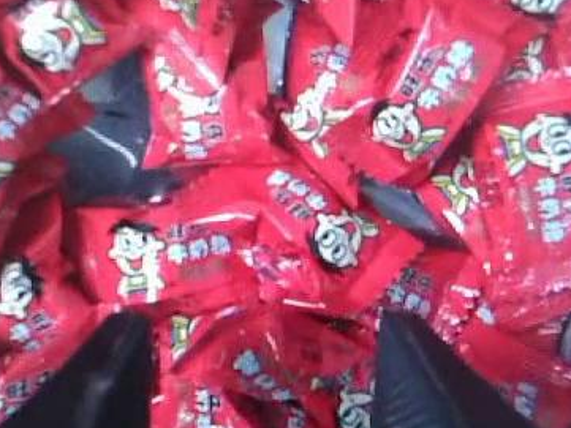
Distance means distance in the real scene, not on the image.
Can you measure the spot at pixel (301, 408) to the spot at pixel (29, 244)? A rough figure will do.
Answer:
7 cm.
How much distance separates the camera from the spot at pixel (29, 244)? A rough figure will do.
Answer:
16 cm.
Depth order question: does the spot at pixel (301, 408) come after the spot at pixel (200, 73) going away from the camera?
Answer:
Yes.
